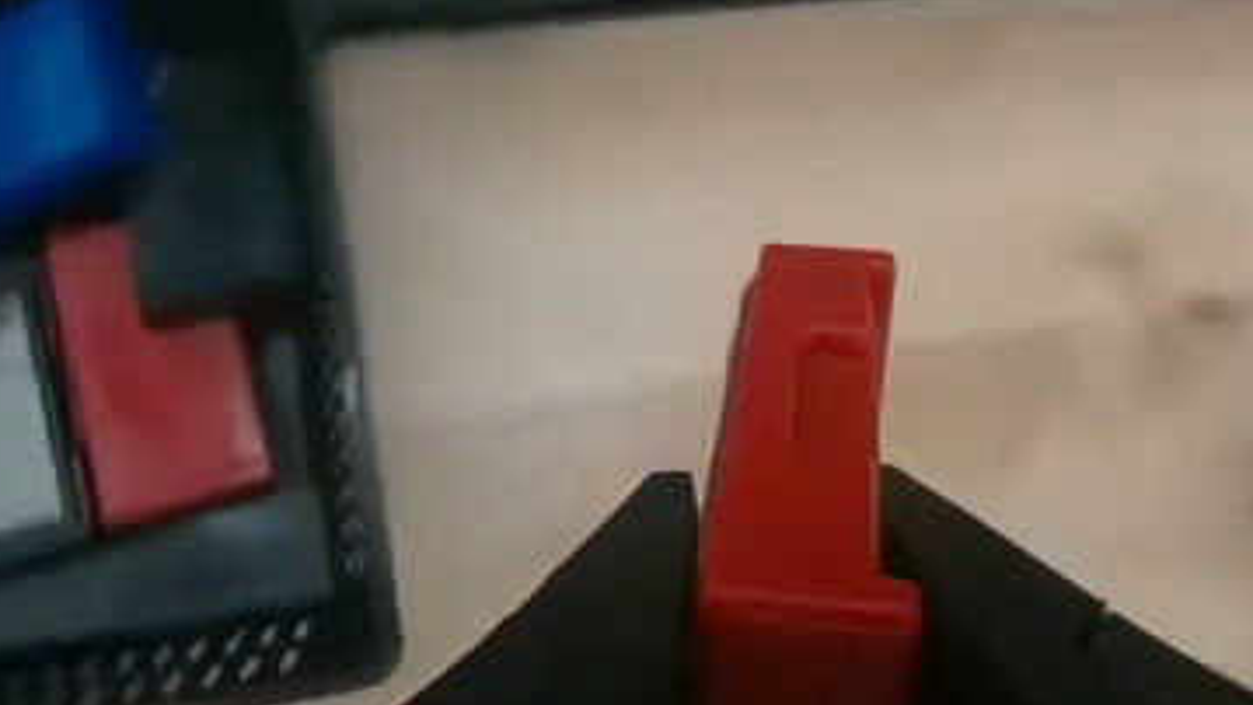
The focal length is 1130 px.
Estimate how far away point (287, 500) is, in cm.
25.1
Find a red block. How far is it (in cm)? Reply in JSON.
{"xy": [801, 574], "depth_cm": 7.7}
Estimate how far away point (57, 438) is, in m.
0.235
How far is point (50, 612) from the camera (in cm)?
23.7
